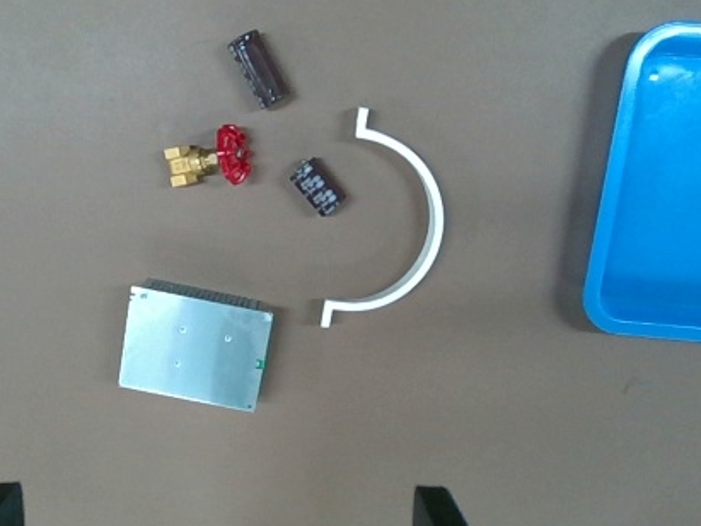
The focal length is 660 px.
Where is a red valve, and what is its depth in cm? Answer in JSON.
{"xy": [232, 154], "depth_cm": 56.1}
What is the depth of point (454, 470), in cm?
65.5
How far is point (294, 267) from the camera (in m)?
0.620
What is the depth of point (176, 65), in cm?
58.6
